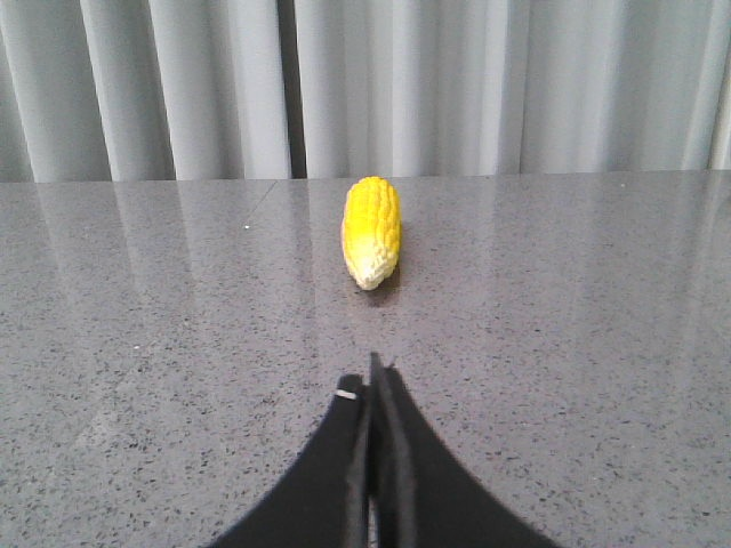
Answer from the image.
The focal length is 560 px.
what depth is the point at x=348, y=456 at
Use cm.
8.2
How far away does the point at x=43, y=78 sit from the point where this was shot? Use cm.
72.4
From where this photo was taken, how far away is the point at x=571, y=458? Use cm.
24.2
